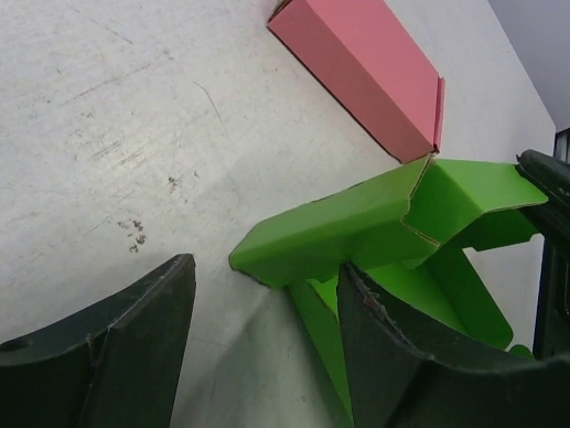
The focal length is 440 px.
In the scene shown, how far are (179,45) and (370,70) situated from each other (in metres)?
0.110

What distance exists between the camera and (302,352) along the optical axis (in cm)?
18.0

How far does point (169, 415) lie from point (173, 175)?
0.084 metres

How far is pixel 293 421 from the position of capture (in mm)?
167

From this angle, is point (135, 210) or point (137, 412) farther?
point (135, 210)

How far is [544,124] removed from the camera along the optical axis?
599mm

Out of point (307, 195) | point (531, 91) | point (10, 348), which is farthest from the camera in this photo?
point (531, 91)

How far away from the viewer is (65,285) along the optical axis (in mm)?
126

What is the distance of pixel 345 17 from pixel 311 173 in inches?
3.70

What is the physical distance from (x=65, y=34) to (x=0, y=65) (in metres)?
0.027

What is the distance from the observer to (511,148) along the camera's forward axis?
462 millimetres

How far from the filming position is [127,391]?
87 mm

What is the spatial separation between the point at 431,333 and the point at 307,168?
14.4 centimetres

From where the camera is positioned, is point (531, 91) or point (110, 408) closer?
point (110, 408)

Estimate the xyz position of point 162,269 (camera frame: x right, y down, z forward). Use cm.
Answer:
(-3.6, 1.6, 12.7)

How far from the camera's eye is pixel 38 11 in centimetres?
14.6

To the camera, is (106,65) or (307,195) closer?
(106,65)

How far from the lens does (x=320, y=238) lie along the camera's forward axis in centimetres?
14.0

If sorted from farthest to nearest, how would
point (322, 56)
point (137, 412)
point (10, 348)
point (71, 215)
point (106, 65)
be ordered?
point (322, 56), point (106, 65), point (71, 215), point (137, 412), point (10, 348)

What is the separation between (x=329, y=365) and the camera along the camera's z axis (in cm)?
17.4

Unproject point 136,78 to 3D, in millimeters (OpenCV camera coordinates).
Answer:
(-57, -52, 166)

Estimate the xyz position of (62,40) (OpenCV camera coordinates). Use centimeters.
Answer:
(-7.8, -6.1, 14.9)

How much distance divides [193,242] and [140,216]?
0.86 inches
